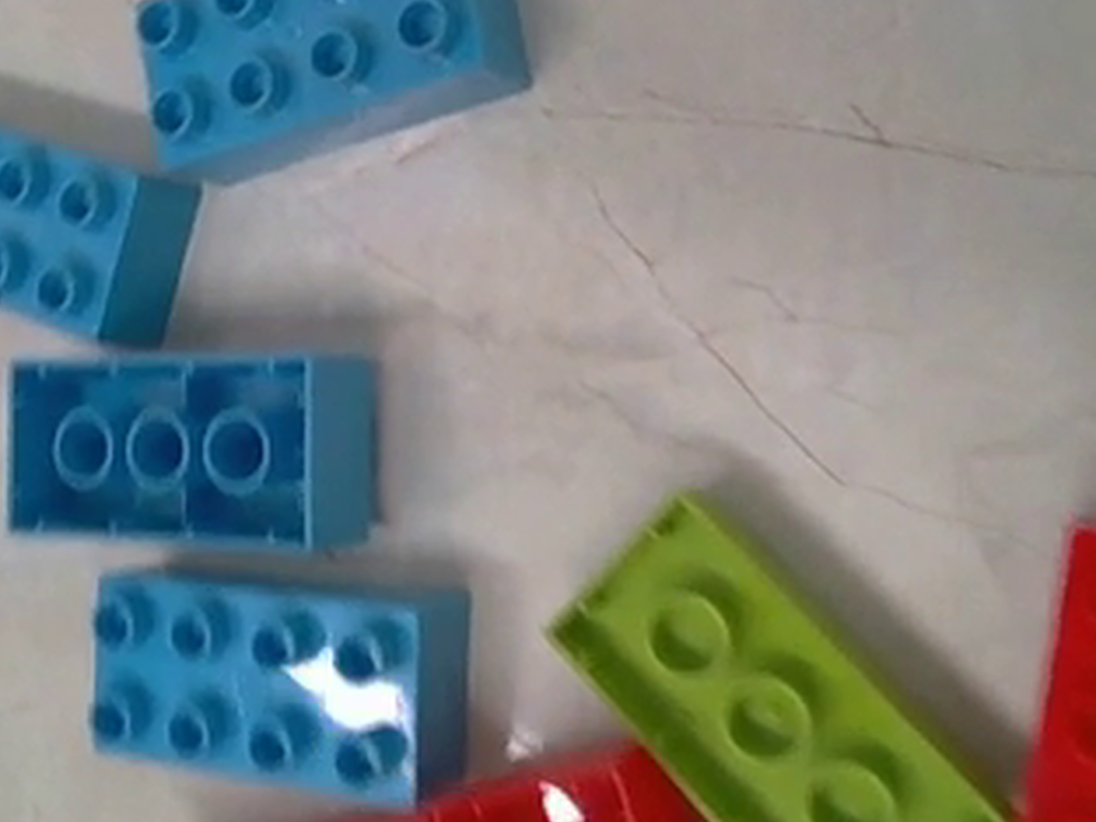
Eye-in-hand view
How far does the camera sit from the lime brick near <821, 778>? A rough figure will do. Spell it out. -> nineteen centimetres
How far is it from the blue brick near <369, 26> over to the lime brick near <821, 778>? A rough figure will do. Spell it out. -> thirteen centimetres
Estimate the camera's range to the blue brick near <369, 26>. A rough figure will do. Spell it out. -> twenty-two centimetres
